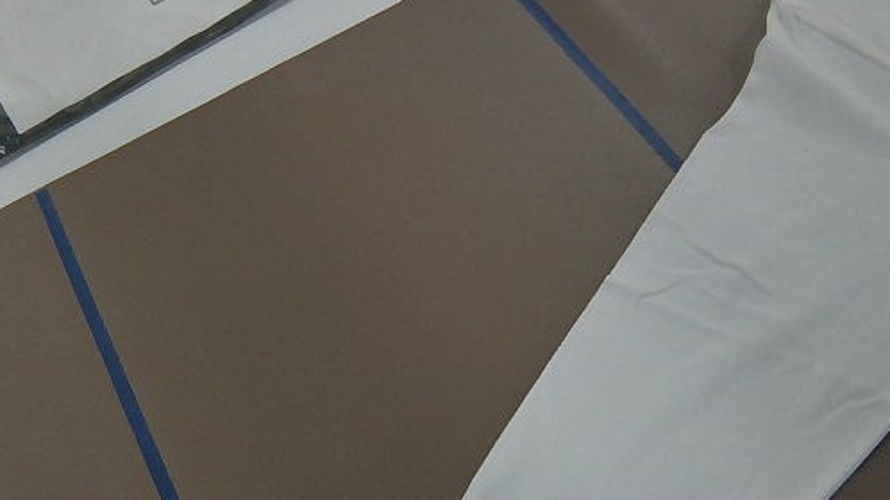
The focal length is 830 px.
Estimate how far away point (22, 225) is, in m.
0.619
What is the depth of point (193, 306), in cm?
57.2
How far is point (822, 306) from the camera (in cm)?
51.8
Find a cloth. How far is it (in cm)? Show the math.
Location: (797, 288)
Edge pixels: (620, 263), (887, 431)
Apparent span = √((887 - 620)² + (431 - 263)²) = 315 px
True span ≈ 18.4 cm
Distance = focal length · true span / apparent span = 830 · 18.4 / 315 = 48.5 cm
